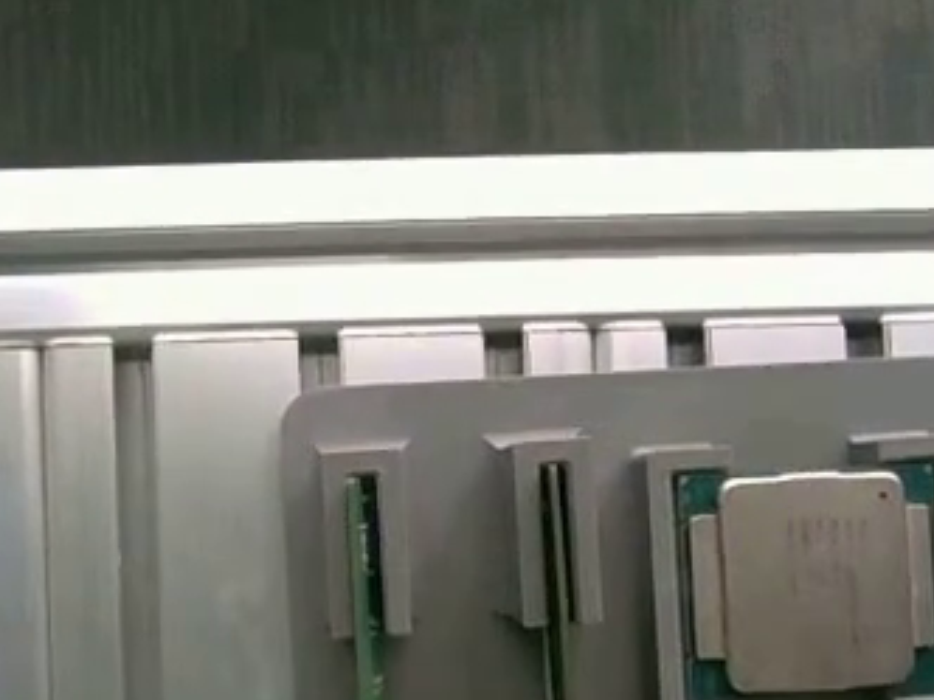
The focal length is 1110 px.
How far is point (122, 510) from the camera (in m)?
0.238
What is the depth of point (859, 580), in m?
0.219
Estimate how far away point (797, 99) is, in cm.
111.6
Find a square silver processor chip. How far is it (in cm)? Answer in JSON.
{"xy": [811, 541], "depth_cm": 21.8}
